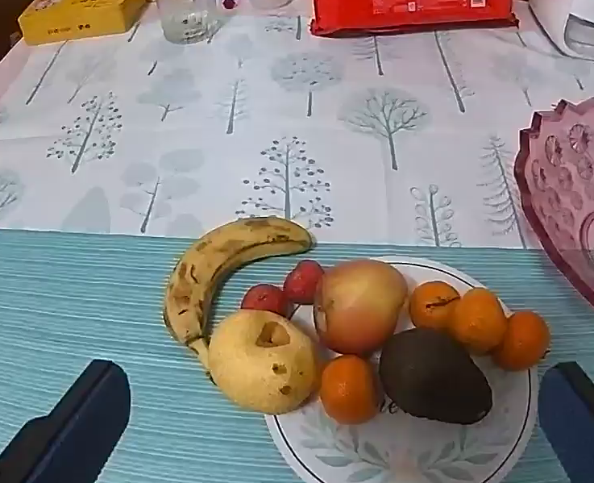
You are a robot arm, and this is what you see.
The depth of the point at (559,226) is 393 millimeters.
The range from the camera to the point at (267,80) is 548 millimeters.
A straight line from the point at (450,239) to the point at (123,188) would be 307 millimeters long.
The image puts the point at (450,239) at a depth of 412 millimeters.
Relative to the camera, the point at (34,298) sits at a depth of 386 millimeters.
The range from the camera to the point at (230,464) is 309 millimeters.
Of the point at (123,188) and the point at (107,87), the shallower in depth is the point at (123,188).
